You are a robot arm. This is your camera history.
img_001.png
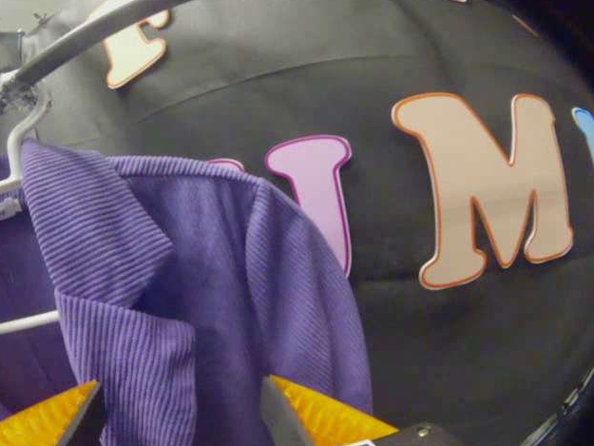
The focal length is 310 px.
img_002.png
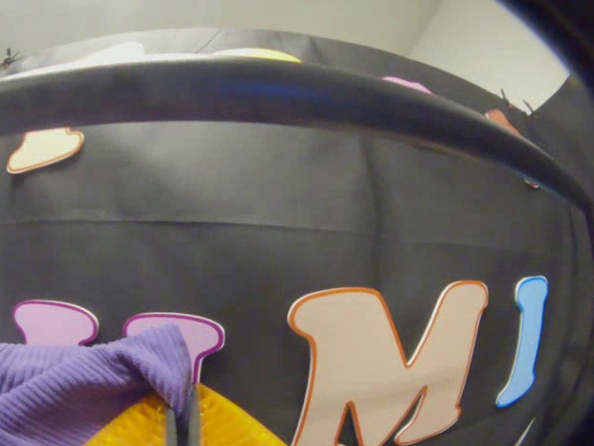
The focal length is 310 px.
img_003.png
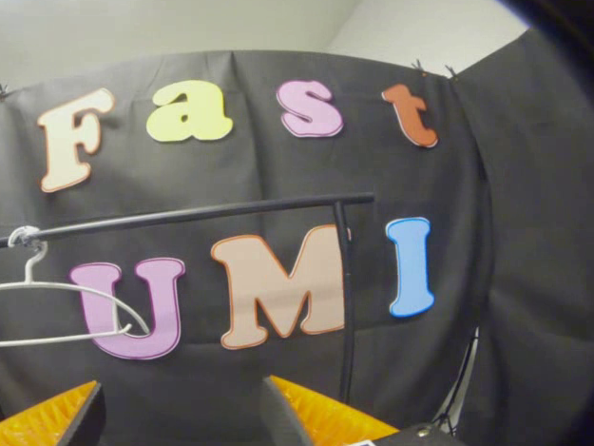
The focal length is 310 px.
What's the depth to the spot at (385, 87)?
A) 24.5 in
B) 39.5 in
B
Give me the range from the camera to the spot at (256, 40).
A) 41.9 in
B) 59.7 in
A
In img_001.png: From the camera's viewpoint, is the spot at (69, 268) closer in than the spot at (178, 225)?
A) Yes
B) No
A
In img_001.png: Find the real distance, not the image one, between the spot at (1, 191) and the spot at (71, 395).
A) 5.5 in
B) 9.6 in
A
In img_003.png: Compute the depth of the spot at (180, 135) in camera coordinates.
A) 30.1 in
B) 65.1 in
A
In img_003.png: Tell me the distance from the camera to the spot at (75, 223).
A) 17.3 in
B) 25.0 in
B
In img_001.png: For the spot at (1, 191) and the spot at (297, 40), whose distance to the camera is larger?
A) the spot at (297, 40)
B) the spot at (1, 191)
A
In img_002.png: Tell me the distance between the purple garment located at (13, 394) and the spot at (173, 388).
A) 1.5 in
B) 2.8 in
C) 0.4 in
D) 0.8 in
B
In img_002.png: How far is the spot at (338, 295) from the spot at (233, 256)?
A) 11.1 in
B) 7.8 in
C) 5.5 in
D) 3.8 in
C
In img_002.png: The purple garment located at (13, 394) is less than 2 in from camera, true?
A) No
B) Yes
A
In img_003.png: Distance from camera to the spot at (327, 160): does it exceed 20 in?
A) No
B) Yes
B
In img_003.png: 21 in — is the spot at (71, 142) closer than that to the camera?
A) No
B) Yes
A
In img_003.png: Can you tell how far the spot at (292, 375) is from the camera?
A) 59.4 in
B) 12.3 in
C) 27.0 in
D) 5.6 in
C
